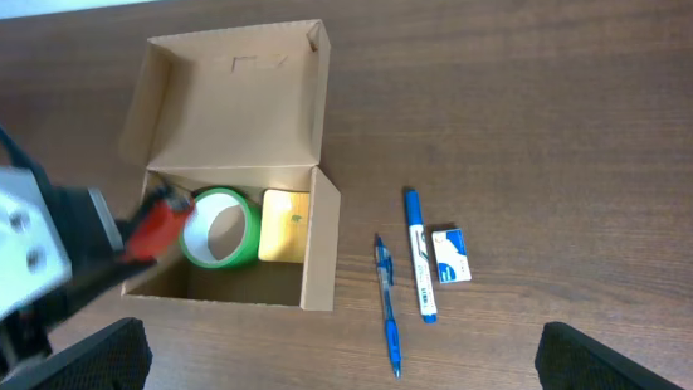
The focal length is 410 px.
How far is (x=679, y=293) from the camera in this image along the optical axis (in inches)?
15.15

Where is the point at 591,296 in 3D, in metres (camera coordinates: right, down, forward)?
(0.241, 0.099, 0.400)

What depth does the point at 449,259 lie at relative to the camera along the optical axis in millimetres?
423

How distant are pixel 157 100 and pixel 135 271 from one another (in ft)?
0.790

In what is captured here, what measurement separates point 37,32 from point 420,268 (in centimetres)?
75.1

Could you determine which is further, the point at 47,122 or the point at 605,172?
the point at 47,122

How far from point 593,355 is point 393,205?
1.289 feet

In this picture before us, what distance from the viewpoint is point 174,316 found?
19.39 inches

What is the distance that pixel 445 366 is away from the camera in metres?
0.413

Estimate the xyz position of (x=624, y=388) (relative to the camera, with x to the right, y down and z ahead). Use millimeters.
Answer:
(46, 32, 68)

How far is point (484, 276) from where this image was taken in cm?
42.7

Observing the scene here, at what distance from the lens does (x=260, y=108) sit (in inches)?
16.63

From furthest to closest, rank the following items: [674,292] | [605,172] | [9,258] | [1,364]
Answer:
1. [605,172]
2. [674,292]
3. [1,364]
4. [9,258]

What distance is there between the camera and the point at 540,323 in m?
0.404

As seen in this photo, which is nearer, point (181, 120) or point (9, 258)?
point (9, 258)

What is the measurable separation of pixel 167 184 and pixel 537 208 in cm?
40.7

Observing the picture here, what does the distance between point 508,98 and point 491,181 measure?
10.3 cm

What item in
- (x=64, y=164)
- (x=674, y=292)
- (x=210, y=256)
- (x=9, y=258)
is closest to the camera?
(x=9, y=258)

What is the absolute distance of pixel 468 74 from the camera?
490 millimetres

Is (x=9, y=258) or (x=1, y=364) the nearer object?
(x=9, y=258)

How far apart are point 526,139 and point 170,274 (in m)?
0.433

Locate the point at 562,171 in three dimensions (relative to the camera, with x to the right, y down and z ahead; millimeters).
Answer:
(232, -25, 436)

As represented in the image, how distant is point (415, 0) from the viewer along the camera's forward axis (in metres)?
0.534
